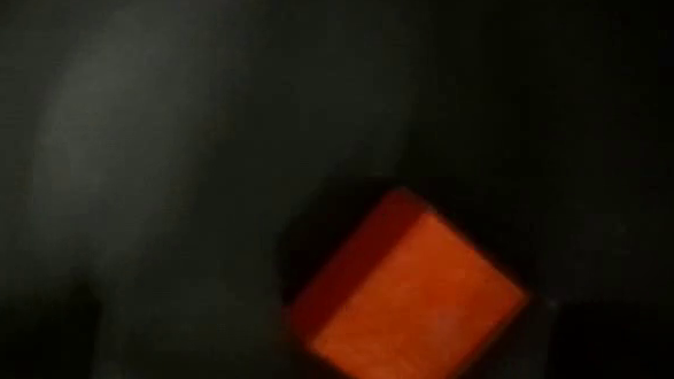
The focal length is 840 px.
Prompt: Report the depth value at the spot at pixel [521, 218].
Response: Around 0.169m.

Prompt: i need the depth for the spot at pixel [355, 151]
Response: The camera is 0.164m from the spot at pixel [355, 151].

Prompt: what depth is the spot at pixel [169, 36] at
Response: Roughly 0.149m.

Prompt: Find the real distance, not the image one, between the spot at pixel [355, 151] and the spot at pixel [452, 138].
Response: ~0.018m

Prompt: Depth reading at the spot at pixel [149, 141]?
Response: Estimated at 0.154m.

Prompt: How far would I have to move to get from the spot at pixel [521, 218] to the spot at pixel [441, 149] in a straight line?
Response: About 0.020m, straight-line.

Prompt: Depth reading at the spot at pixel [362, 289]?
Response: Estimated at 0.156m.

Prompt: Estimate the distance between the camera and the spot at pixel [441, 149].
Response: It's roughly 0.168m from the lens.

